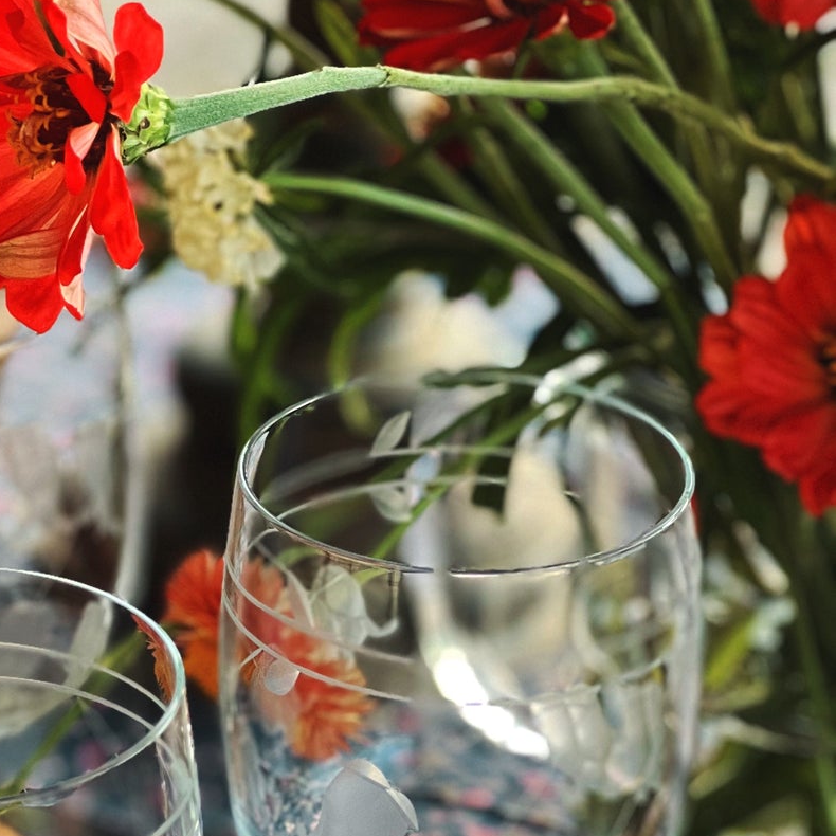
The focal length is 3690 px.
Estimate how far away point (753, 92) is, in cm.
59.4
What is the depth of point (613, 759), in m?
0.556
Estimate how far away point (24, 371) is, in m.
0.642
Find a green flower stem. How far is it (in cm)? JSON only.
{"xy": [479, 234], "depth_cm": 58.7}
